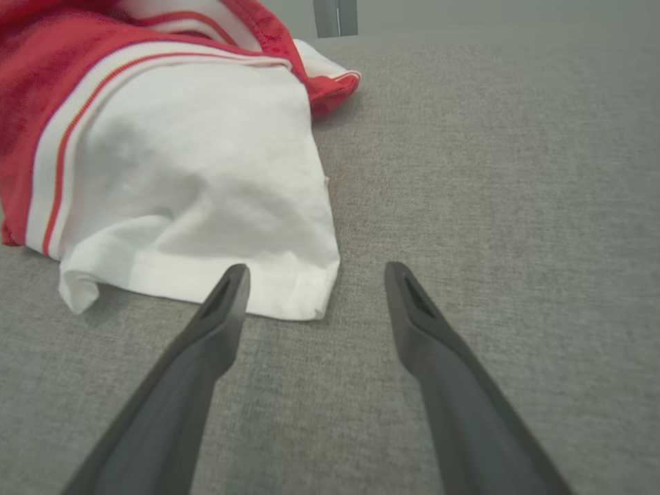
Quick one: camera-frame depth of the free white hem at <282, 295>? 127 millimetres
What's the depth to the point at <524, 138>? 170 millimetres
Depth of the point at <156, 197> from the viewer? 130 millimetres
